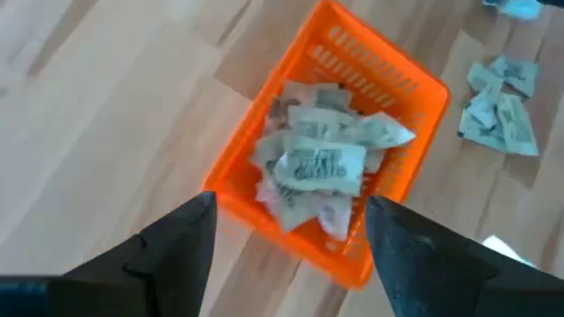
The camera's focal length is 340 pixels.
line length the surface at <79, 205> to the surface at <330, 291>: 18.8 centimetres
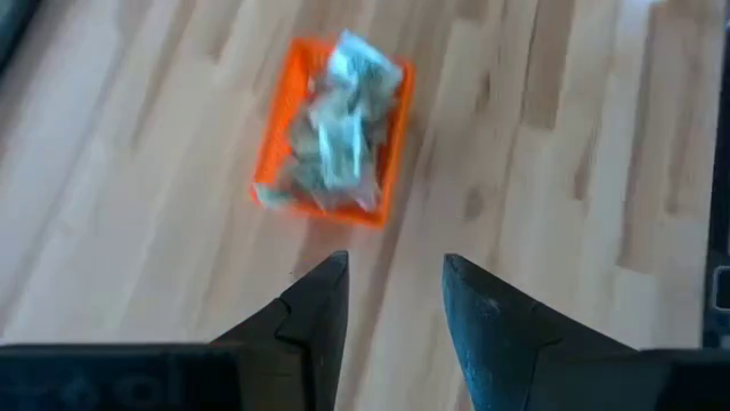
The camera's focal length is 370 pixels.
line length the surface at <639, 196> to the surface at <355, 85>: 31.9 centimetres
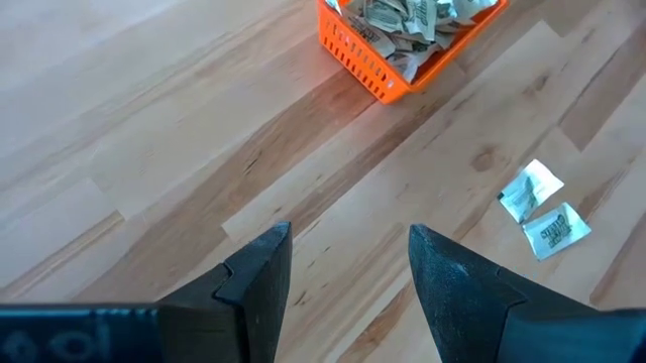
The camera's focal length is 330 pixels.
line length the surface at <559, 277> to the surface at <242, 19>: 37.6 centimetres
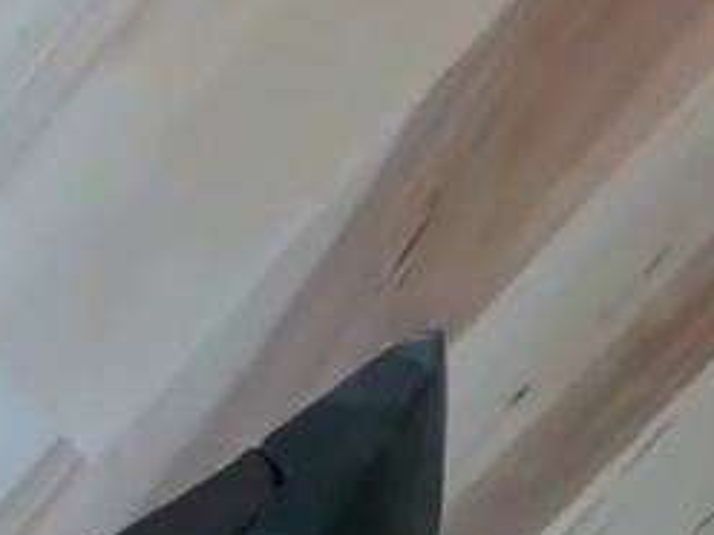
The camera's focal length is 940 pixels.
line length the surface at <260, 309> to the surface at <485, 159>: 6.5 centimetres
